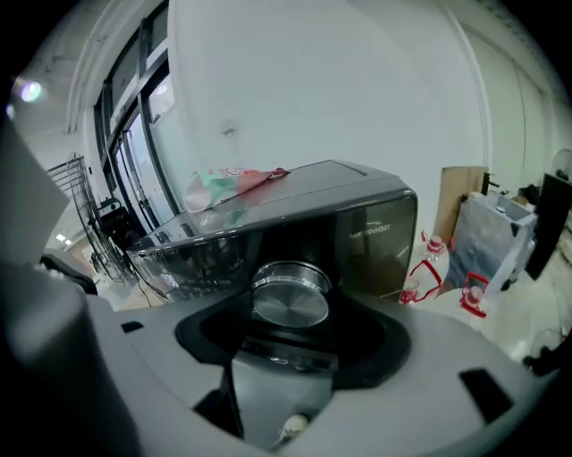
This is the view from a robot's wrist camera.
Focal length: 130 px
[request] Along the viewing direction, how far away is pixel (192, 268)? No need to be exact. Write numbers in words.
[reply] Twelve centimetres
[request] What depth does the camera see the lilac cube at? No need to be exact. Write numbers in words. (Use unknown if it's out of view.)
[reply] unknown
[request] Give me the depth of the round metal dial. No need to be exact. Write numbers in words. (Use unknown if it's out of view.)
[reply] Eight centimetres
